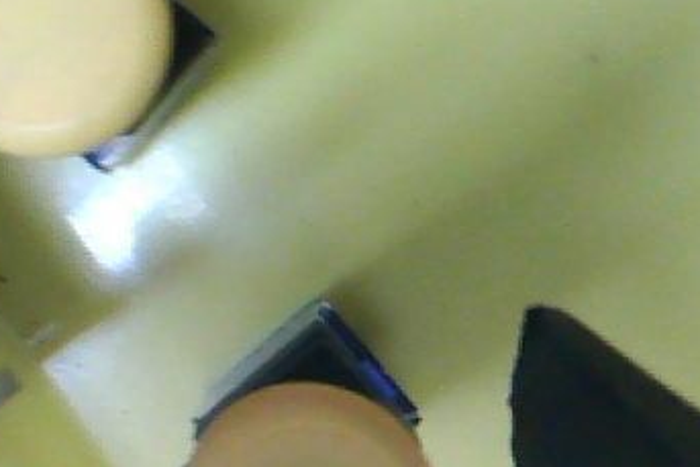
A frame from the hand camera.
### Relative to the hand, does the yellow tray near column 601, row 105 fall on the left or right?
right

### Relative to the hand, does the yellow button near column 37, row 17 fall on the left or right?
left

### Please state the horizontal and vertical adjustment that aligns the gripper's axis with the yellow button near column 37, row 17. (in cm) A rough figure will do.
You'd move 3 cm left and 3 cm up.

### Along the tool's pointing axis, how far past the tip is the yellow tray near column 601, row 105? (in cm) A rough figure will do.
The yellow tray near column 601, row 105: 10 cm.

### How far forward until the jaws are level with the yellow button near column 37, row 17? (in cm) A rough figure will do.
4 cm along the approach axis.

